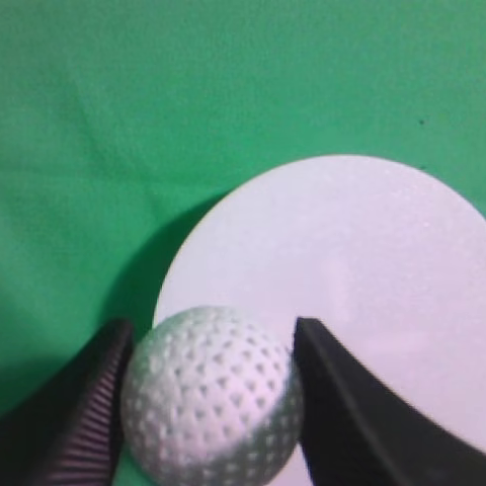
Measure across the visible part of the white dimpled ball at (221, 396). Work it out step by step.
Real size ≈ 3.5 cm
Opposite edges: (122, 396), (302, 396)
Size in the image = 302 − 122 = 180 px
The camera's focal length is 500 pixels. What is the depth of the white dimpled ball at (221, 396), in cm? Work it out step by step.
Distance from the camera = focal length × real size ÷ size in the image = 500 × 3.5 ÷ 180 = 9.7 cm
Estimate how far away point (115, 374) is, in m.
0.093
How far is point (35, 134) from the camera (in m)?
0.186
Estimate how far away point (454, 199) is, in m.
0.163
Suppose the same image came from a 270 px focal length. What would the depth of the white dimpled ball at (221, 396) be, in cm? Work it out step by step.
Distance from the camera = focal length × real size ÷ size in the image = 270 × 3.5 ÷ 180 = 5.2 cm
